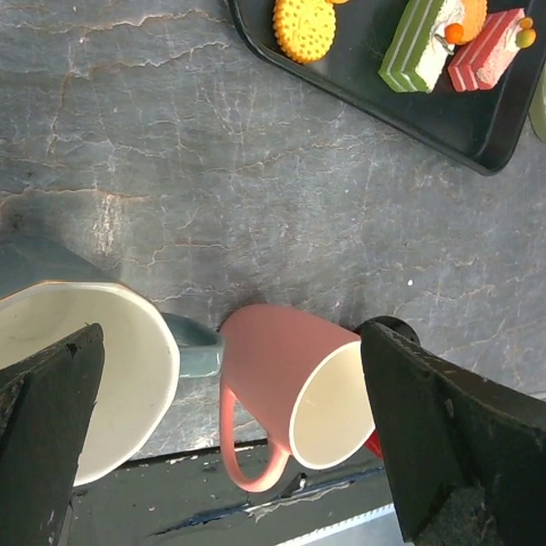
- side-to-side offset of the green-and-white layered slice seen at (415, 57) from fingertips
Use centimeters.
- right: 13.3 centimeters
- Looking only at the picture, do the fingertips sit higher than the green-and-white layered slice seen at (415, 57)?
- no
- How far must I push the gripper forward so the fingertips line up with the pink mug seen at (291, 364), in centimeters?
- ~4.3 centimeters
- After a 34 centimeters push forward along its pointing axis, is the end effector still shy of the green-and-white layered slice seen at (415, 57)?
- no
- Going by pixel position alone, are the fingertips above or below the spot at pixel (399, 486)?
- above
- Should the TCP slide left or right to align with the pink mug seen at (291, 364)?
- right
